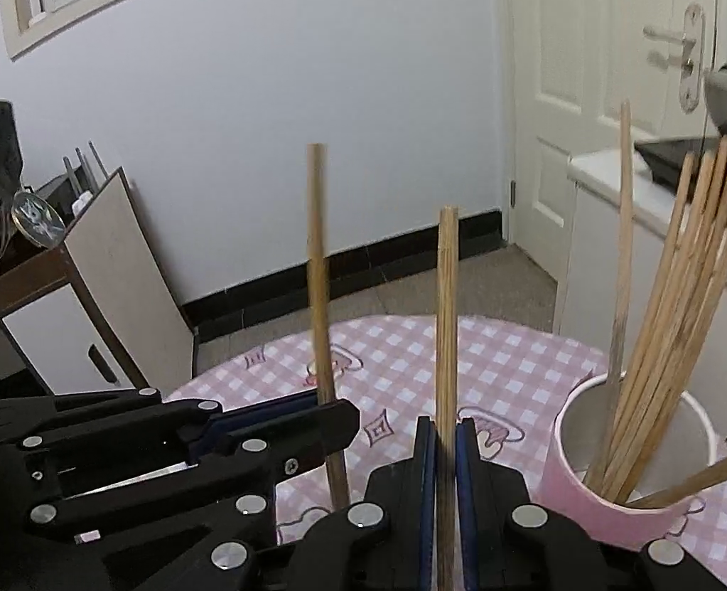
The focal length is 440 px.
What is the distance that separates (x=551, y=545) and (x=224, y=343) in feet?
5.466

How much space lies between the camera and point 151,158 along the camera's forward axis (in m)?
1.357

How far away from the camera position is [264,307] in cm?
174.7

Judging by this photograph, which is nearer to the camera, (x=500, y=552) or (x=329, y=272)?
(x=500, y=552)

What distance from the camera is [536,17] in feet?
3.686

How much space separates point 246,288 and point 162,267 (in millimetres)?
356

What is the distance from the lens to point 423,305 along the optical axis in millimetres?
1560

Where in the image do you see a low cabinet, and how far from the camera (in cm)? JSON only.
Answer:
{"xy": [88, 314], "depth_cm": 91.8}

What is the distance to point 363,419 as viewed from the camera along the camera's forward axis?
13.20 inches

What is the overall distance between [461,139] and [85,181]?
54.51 inches

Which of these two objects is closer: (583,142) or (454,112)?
(583,142)

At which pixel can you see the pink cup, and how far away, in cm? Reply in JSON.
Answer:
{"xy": [593, 503], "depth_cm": 14.5}

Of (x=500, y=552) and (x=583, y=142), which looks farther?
(x=583, y=142)

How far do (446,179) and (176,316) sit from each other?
3.788 feet

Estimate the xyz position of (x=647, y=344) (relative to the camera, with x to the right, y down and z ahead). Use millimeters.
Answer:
(135, 23, 179)

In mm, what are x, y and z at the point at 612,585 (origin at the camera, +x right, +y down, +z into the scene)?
(41, 50, 54)

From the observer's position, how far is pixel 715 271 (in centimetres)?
15.9

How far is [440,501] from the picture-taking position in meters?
0.114

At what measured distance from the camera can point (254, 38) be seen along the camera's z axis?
1232 millimetres
